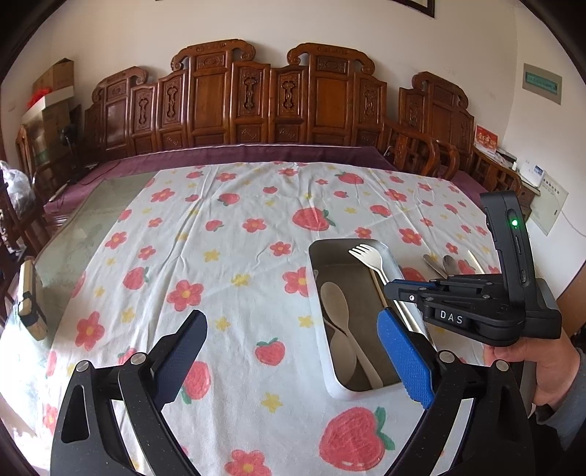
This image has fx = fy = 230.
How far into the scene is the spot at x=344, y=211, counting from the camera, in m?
0.476

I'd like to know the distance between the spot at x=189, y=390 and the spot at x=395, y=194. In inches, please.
24.5

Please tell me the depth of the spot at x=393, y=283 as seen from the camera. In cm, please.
21.7

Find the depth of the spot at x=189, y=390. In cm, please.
19.8

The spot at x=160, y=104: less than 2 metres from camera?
yes

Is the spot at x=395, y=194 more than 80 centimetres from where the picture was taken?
no

